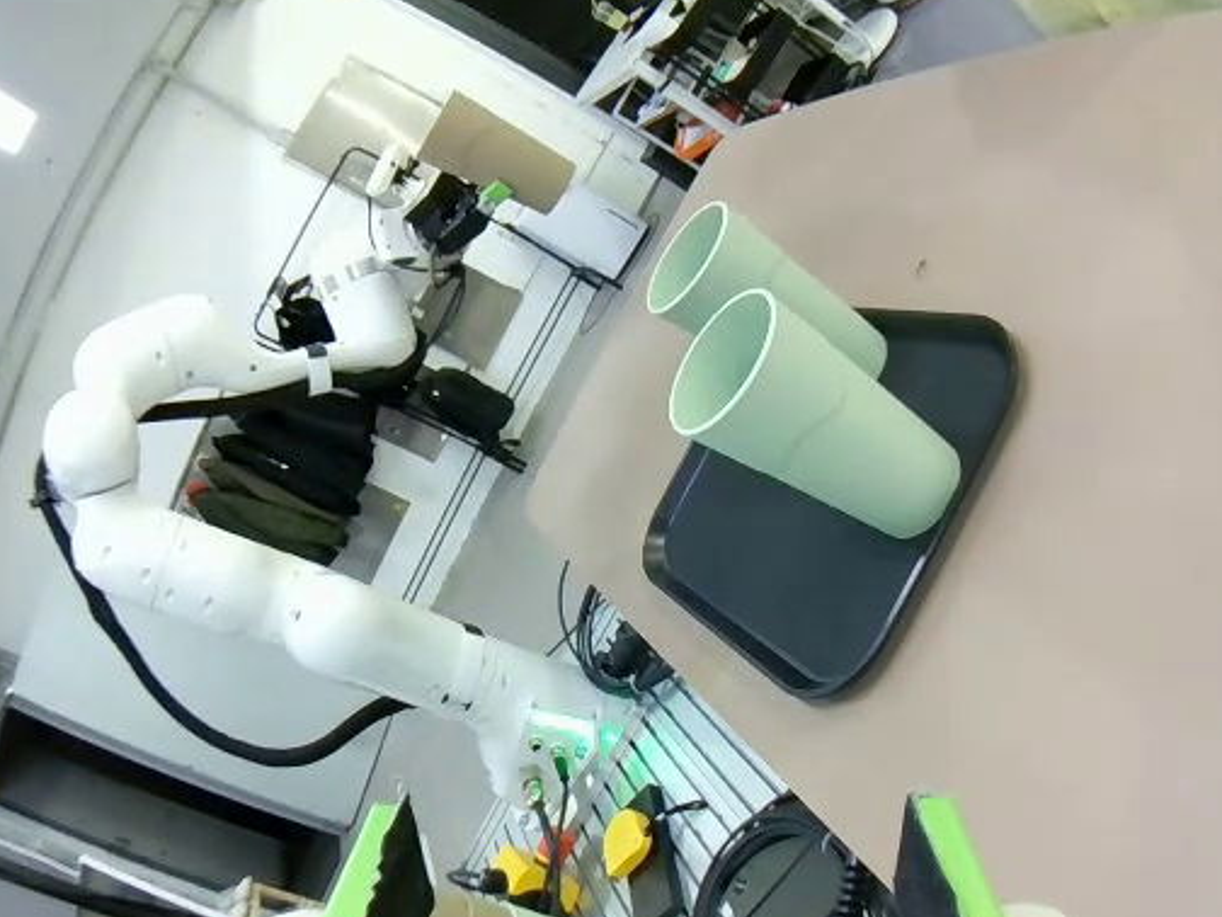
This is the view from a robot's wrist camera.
nearer the camera? the black tray or the mint cup located at <762, 394>
Use a full sentence. Answer: Of the black tray and the mint cup located at <762, 394>, the one in front from the camera's view is the mint cup.
Before the grasp: does the mint cup located at <762, 394> fit within a 0.04 meters grip aperture? Answer: No.
